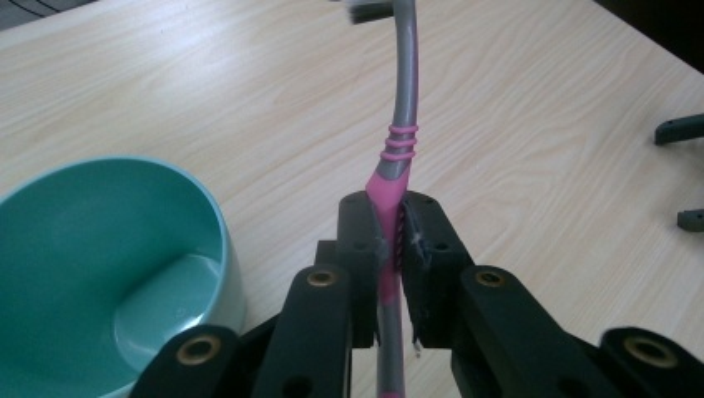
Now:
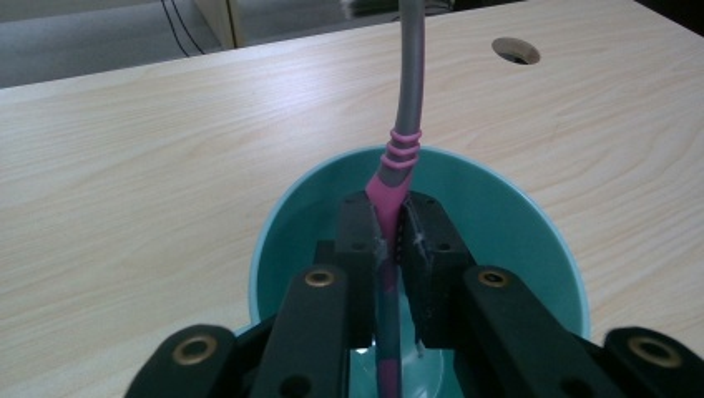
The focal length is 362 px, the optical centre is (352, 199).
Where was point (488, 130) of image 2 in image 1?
[296, 80]
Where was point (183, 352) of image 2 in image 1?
on the gripper
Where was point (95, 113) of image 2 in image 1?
out of view
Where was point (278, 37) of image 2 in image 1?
out of view
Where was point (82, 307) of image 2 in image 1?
out of view
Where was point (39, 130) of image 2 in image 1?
out of view
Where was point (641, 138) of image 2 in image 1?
[439, 64]
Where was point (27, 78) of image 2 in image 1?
out of view
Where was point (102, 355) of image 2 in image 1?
out of view
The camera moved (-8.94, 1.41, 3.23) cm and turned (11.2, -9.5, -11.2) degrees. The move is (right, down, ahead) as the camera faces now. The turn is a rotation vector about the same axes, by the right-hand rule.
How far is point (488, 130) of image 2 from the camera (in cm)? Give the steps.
Same point in image 1: (296, 80)
Lens distortion: small
Without the rotation = (296, 80) rotated by (-11.2, 9.5, 11.2) degrees = (374, 152)
Shift in x = 374 − 488 = -114 px
Pixels from centre = 374 − 352 = 22 px
Depth = (focal length × move right − pixels from centre × move ahead) ÷ shift = (362 × (-8.94) − 22 × 3.23) ÷ (-114) = (-3236.28 − 71.06) ÷ (-114) = -3307.34 ÷ (-114) = 29.0 cm
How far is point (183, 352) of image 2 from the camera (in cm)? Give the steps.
Same point in image 1: it moves with the camera, so can't triangulate
Estimated depth ≈ 5.6 cm
